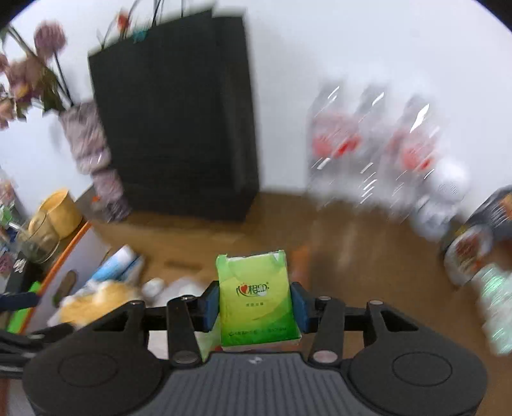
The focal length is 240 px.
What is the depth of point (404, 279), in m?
0.287
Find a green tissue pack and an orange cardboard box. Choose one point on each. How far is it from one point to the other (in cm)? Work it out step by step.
Green tissue pack: pixel (258, 301), depth ≈ 11.8 cm
Orange cardboard box: pixel (69, 253), depth ≈ 27.1 cm
Gap in the image plane ≈ 27.9 cm
Depth gap = 27.1 − 11.8 = 15.3 cm
Distance = √(gap in the image plane² + depth gap²) = √(27.9² + 15.3²) = 31.8 cm
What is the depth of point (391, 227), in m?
0.362
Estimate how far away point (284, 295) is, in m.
0.119
